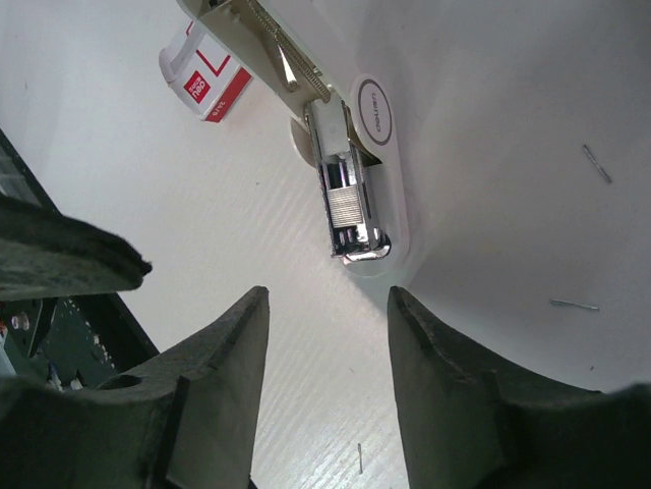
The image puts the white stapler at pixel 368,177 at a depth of 14.3 cm.
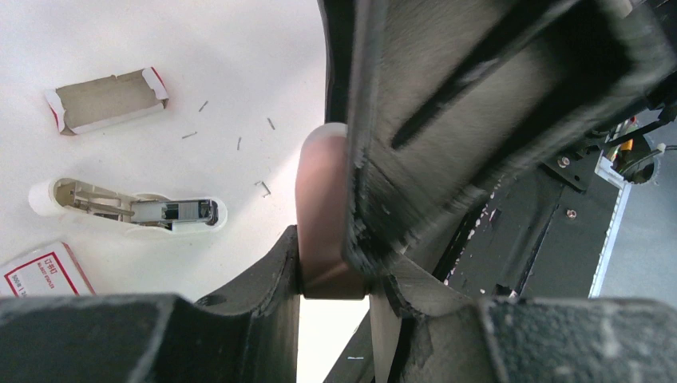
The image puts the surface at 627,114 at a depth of 33.4 cm.
